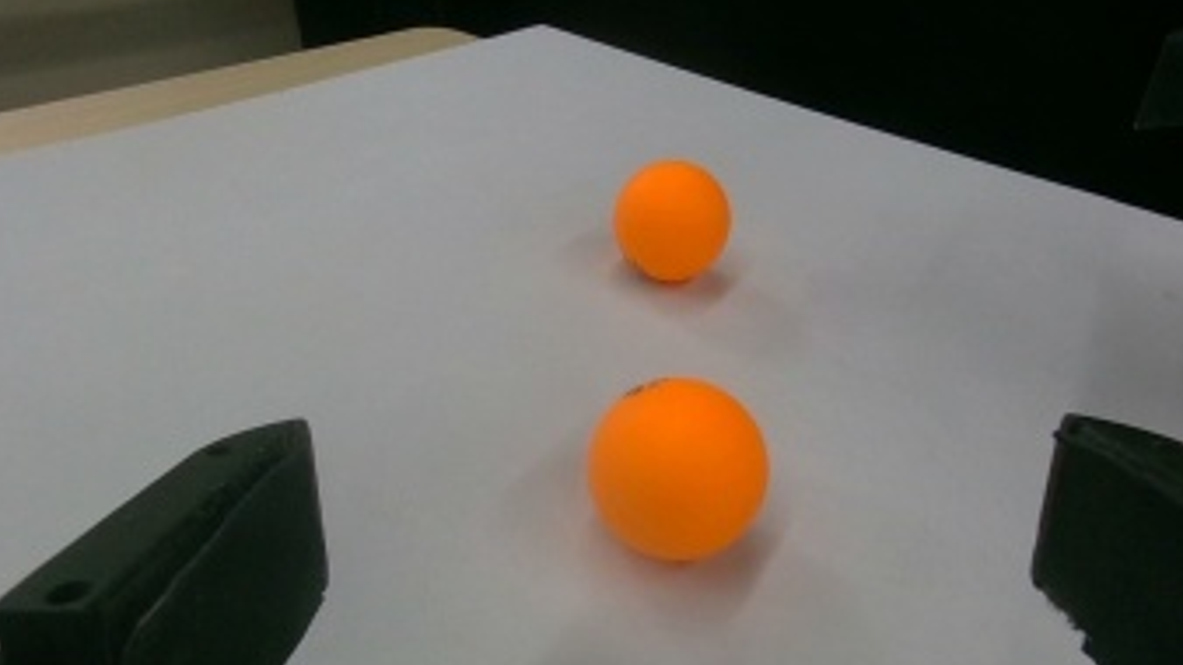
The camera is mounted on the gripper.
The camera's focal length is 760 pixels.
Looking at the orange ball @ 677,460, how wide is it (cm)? 3.8 cm
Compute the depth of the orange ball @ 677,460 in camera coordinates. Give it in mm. 154 mm
